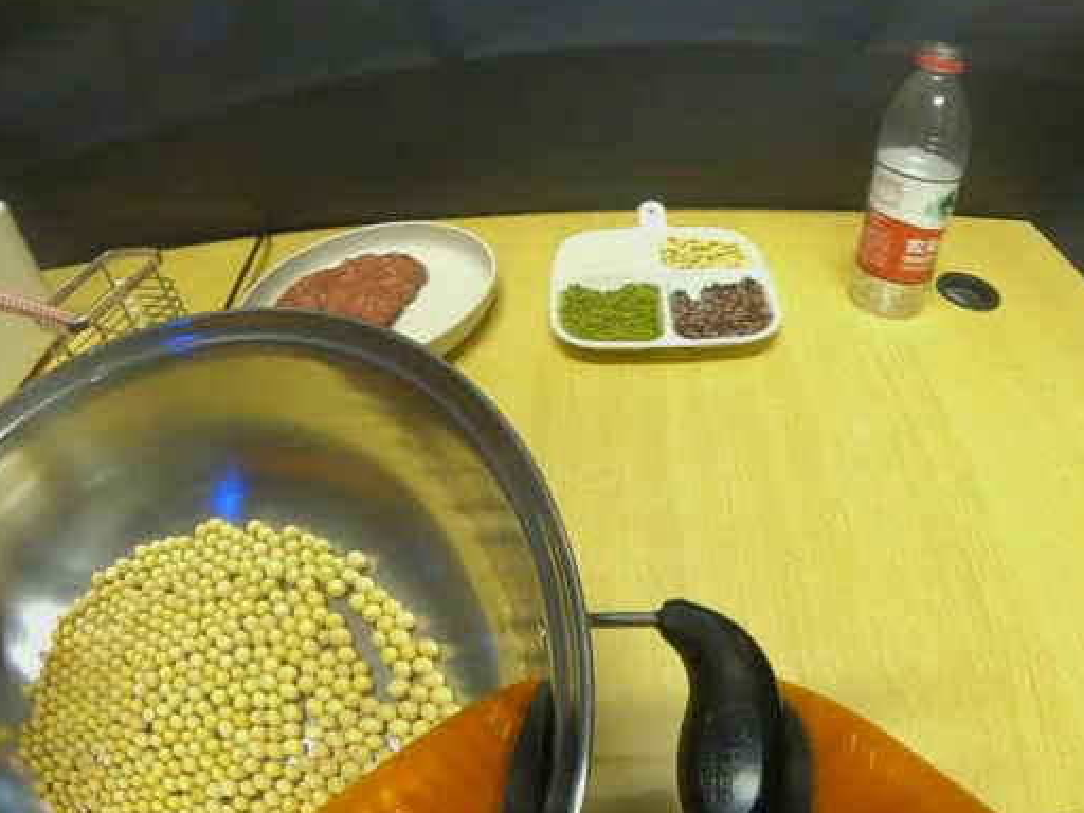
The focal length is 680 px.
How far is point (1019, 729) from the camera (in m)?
0.233
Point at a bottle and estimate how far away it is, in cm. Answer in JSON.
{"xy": [930, 113], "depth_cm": 36.6}
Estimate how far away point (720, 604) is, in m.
0.305
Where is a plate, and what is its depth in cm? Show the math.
Position in the image: (608, 261)
Endpoints: (551, 282), (769, 271)
Apparent size = √((769 − 551)² + (282 − 271)²) = 218 px
True size ≈ 16.2 cm
Depth = focal length × true size / apparent size = 680 × 16.2 / 218 = 50.5 cm
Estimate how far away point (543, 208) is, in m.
0.596
